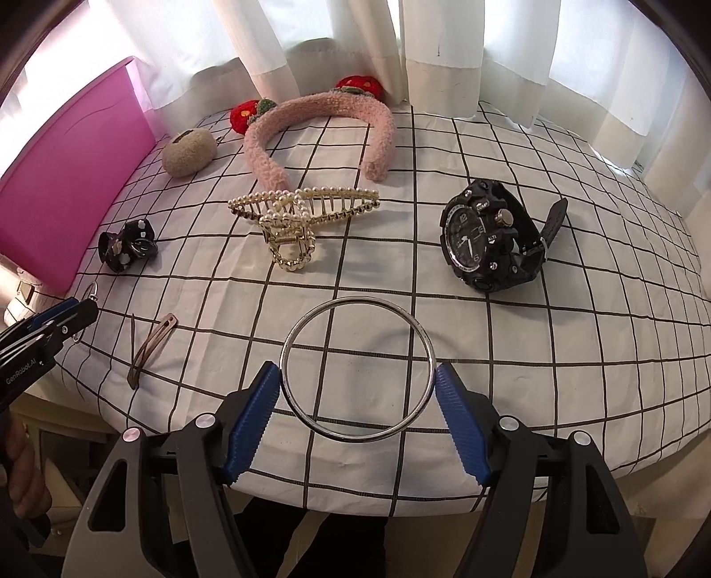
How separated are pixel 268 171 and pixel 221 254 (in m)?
0.07

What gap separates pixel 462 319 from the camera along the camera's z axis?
15.1 cm

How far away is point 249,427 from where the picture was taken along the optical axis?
77mm

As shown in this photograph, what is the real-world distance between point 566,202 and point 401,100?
8.73 inches

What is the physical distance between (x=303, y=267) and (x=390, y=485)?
0.14 metres

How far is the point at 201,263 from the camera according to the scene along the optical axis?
185mm

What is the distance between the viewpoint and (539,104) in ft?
0.66

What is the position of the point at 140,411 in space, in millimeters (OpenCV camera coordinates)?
(-153, 77, 136)

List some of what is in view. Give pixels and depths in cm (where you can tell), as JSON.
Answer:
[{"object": "pink headband", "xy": [320, 128], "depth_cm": 25.0}, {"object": "black watch", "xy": [489, 235], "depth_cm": 12.0}, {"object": "plain silver ring bangle", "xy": [358, 369]}]

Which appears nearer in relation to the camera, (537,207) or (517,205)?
(517,205)

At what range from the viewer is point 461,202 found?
13.4 cm

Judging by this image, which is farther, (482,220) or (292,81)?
(292,81)

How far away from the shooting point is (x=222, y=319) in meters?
0.16

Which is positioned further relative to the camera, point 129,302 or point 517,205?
point 129,302

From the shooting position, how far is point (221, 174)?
0.760 ft

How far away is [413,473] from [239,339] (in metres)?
0.13

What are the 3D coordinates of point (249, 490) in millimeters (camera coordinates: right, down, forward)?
(-60, 104, 117)

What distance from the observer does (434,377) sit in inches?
4.66
